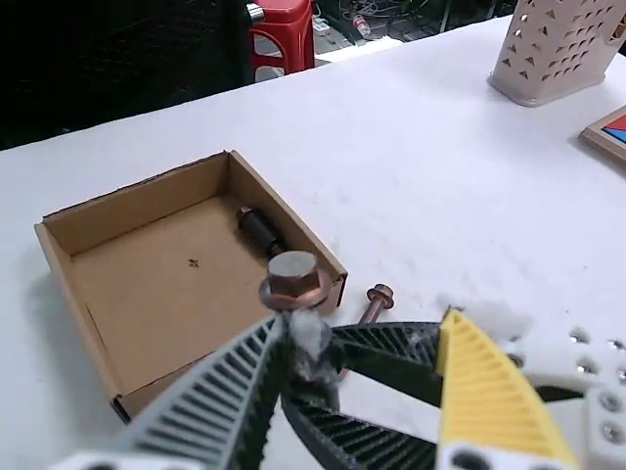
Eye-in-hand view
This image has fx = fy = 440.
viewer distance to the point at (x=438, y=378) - 14 cm
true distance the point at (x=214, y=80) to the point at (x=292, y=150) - 48 cm
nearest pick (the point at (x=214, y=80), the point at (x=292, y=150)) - the point at (x=292, y=150)
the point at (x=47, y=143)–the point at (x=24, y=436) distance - 29 cm
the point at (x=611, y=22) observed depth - 45 cm
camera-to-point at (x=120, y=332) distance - 31 cm
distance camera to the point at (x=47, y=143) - 44 cm
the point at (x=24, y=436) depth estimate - 27 cm
